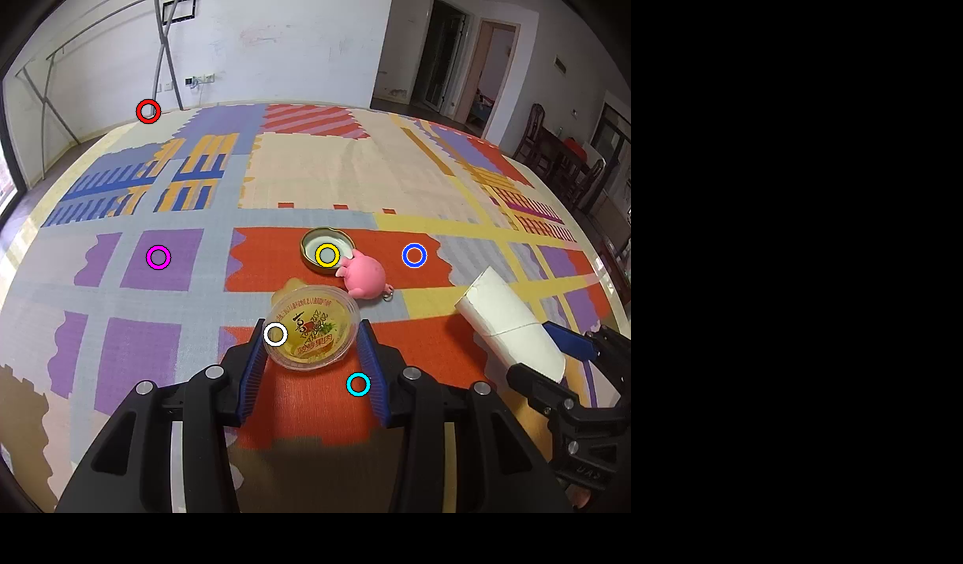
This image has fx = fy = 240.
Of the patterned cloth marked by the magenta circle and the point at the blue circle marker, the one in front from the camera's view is the patterned cloth marked by the magenta circle.
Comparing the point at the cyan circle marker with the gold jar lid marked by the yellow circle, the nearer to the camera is the point at the cyan circle marker.
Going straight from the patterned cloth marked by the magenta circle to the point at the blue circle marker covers 21.1cm.
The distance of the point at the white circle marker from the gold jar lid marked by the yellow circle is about 8.8cm.
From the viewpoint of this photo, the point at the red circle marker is 151.3cm away.
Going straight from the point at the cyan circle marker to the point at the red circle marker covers 257.5cm.
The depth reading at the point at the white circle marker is 10.5cm.
